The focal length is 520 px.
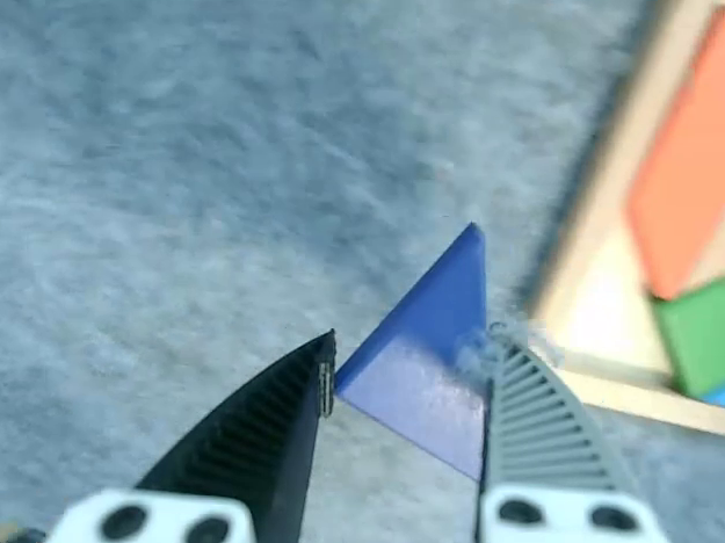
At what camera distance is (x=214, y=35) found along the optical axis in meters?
0.135

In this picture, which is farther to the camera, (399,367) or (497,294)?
(497,294)

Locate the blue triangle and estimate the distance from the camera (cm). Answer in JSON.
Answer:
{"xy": [425, 344], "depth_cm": 11.6}

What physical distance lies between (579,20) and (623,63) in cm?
1.7

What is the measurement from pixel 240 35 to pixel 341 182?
45 mm

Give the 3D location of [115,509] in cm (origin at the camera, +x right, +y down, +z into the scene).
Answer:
(-3.5, 3.4, 7.4)

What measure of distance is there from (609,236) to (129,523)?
139 mm

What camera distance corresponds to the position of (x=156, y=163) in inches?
5.65

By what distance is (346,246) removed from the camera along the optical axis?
0.153 meters

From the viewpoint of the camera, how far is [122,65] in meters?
0.136

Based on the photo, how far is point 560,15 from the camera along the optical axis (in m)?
0.137

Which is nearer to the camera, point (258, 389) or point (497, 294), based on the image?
point (258, 389)

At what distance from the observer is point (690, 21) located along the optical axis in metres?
0.131

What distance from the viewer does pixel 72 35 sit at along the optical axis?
13.3cm

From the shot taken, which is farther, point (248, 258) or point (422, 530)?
point (422, 530)

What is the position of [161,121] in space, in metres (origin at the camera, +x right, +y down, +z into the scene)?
(-0.054, -0.040, 0.141)

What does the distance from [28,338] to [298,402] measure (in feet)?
0.329

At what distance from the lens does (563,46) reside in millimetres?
140
